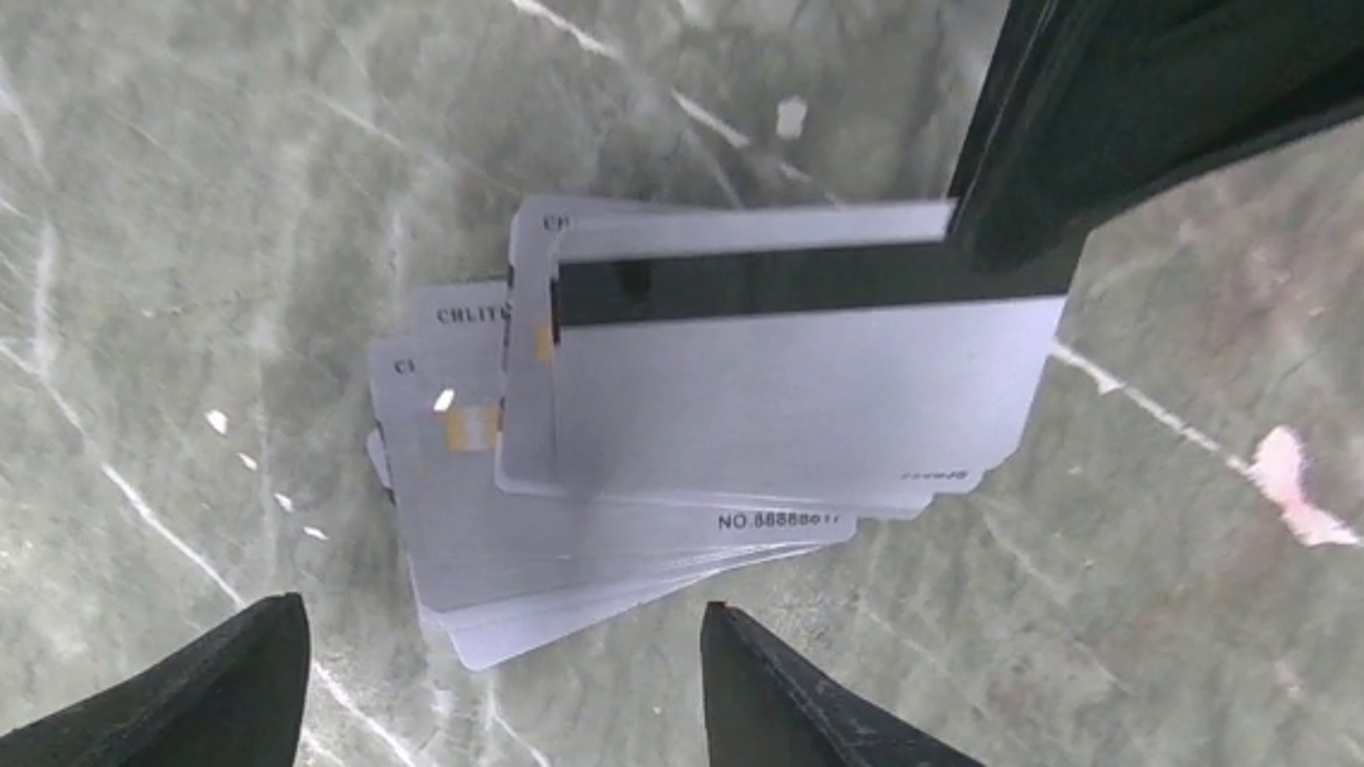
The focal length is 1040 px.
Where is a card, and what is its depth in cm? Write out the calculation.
Position in the image: (797, 365)
Endpoints: (551, 366), (1047, 350)
Apparent size = √((1047 − 551)² + (366 − 350)²) = 496 px
Real size ≈ 8.7 cm
Distance = focal length × real size / apparent size = 1040 × 8.7 / 496 = 18.2 cm
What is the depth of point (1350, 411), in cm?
21.5
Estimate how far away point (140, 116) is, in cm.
19.9
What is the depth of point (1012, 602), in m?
0.219
